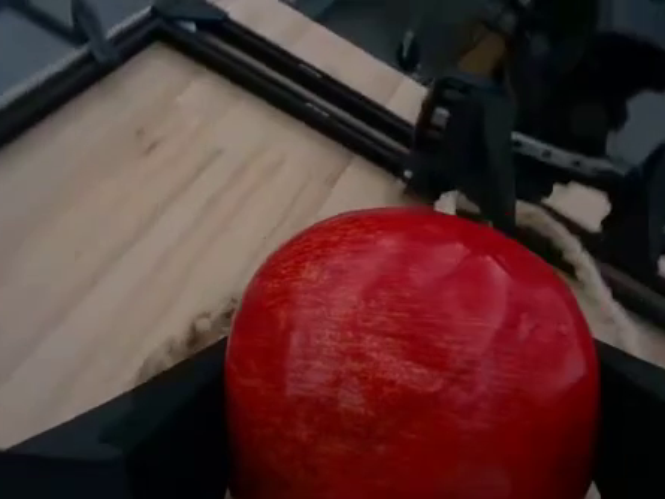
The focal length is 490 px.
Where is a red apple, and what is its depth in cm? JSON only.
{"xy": [413, 363], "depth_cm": 7.5}
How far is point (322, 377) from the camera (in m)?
0.076
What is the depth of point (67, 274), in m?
0.358
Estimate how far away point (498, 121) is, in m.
0.284
